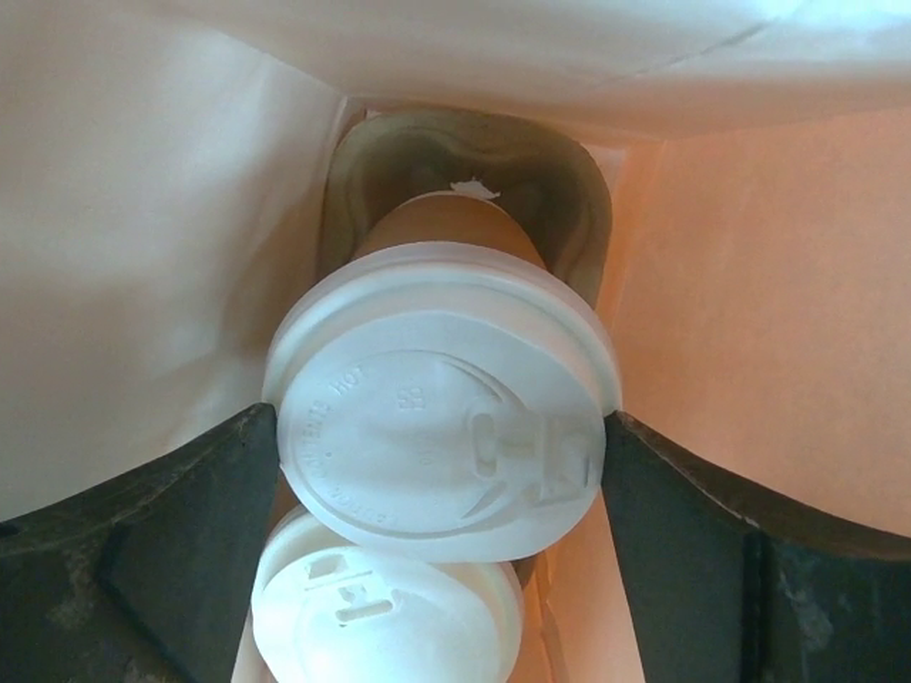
**Determine how far the end effector tips are from the white lid located at 441,380. (in cm)**
2.2 cm

